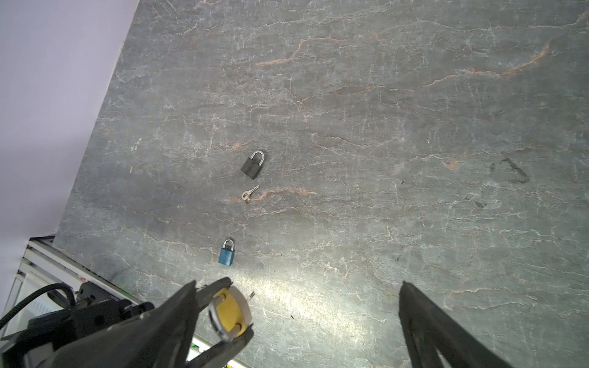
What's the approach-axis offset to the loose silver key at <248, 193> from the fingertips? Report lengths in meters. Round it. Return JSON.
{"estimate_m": 0.28}
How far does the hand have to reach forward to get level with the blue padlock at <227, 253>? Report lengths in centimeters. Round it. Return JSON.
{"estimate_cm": 22}
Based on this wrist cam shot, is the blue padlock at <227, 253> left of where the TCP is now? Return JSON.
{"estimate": true}
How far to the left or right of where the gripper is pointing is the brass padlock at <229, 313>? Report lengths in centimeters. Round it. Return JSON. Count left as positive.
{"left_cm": 4}
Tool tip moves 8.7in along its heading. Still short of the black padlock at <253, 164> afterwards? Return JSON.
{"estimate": true}
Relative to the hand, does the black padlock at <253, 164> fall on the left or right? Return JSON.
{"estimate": "left"}
